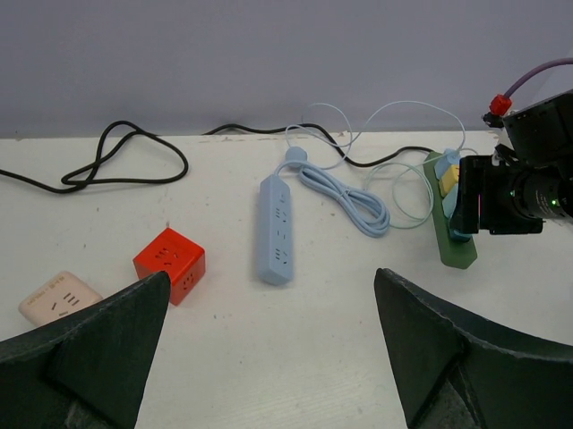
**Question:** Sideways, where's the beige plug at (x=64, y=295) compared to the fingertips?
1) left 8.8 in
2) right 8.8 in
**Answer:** 1

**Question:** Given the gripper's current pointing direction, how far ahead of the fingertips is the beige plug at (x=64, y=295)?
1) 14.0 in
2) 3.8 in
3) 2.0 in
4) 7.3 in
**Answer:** 2

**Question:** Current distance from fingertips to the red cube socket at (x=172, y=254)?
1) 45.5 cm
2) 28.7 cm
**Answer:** 2

